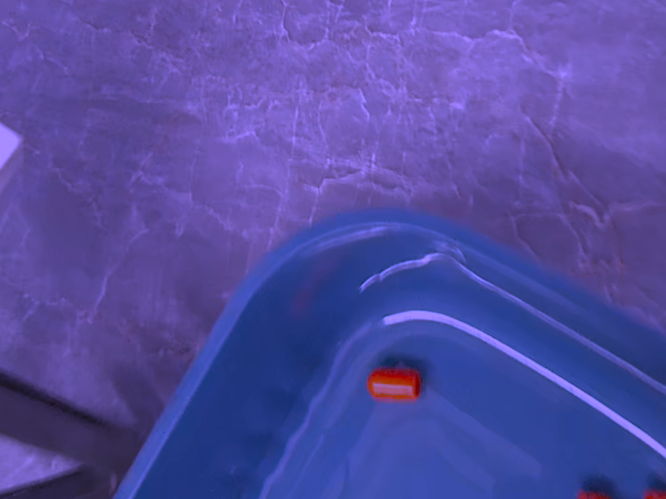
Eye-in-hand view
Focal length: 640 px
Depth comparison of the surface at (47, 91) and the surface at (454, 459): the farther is the surface at (47, 91).
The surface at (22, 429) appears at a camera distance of 0.183m.
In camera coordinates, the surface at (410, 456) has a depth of 0.215m.
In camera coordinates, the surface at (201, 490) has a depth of 0.202m.
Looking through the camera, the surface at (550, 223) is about 0.219m away.
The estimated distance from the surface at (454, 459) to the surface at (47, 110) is 0.241m.
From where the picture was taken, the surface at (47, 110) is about 0.314m away.
